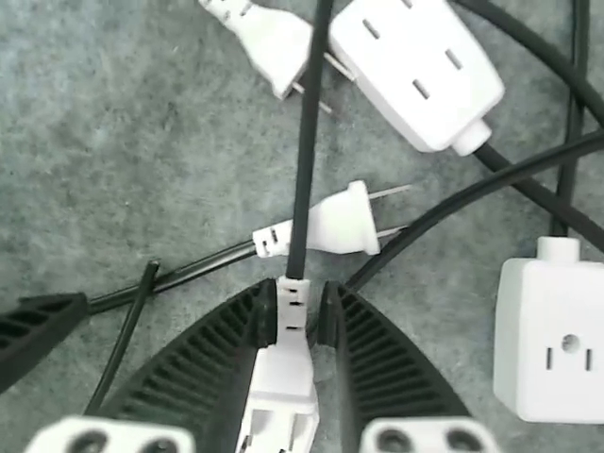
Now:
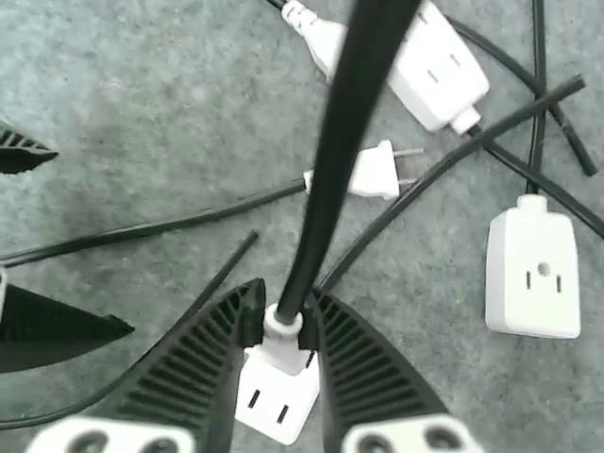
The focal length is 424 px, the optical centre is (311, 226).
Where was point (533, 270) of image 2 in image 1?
[556, 345]
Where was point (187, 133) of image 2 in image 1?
[98, 186]
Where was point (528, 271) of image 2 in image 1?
[548, 347]
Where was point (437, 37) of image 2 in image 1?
[425, 26]
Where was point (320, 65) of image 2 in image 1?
[262, 71]
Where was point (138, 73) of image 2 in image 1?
[17, 109]
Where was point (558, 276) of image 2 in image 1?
[588, 349]
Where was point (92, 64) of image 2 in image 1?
out of view
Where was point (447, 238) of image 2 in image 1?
[448, 289]
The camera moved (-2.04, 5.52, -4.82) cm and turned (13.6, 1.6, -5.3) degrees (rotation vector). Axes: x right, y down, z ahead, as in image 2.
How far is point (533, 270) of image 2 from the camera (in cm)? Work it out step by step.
Same point in image 1: (556, 345)
Lens distortion: small
With the camera's turn undone = (556, 345) rotated by (-13.6, -1.6, 5.3) degrees = (548, 485)
Parallax in y = 485 - 270 = 215 px
Pixels from centre = 485 - 226 = 259 px
Depth = (focal length * move down - pixels from centre * move ahead) / parallax = (424 * 5.52 - 259 * (-4.82)) / 215 = (2340.48 - (-1248.38)) / 215 = 3588.86 / 215 = 16.7 cm
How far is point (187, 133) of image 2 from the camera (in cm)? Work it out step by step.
Same point in image 1: (98, 186)
Lens distortion: small
With the camera's turn undone = (98, 186) rotated by (-13.6, -1.6, 5.3) degrees = (83, 267)
Parallax in y = 267 - 133 = 134 px
Pixels from centre = 267 - 226 = 41 px
Depth = (focal length * move down - pixels from centre * move ahead) / parallax = (424 * 5.52 - 41 * (-4.82)) / 134 = (2340.48 - (-197.62)) / 134 = 2538.1 / 134 = 18.9 cm
